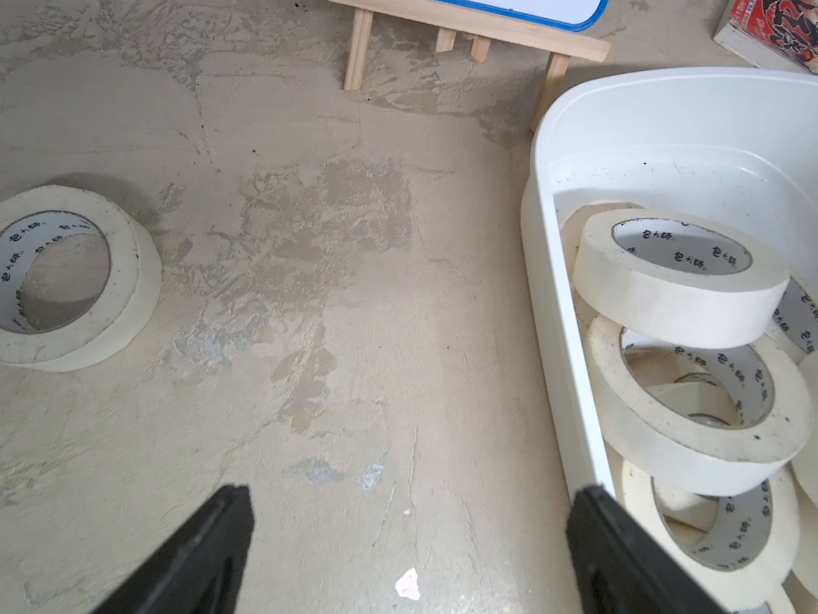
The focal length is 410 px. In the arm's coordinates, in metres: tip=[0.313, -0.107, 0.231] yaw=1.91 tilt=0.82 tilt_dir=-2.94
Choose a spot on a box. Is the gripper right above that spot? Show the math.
Box: at (672, 77)
Going straight down, the gripper lands at: (374, 455)
Gap right in the image ≈ 0.209 m
Gap up in the image ≈ 0.246 m
Image right, in the arm's axes = (cos(yaw), sin(yaw)) = (cos(1.91), sin(1.91)) = (-0.333, 0.943)
Image up, in the arm's axes = (-sin(yaw), cos(yaw)) = (-0.943, -0.333)
Move = gap right · image right + gap up · image up = 0.209 · (-0.333, 0.943) + 0.246 · (-0.943, -0.333) = (-0.302, 0.115) m
Target = tip + move = (0.313, -0.107) + (-0.302, 0.115) = (0.011, 0.008) m
Distance to move = √((-0.302)² + 0.115²) = 0.323 m
Lined up (within 0.02 m)? 0.323 ≥ 0.02, so no
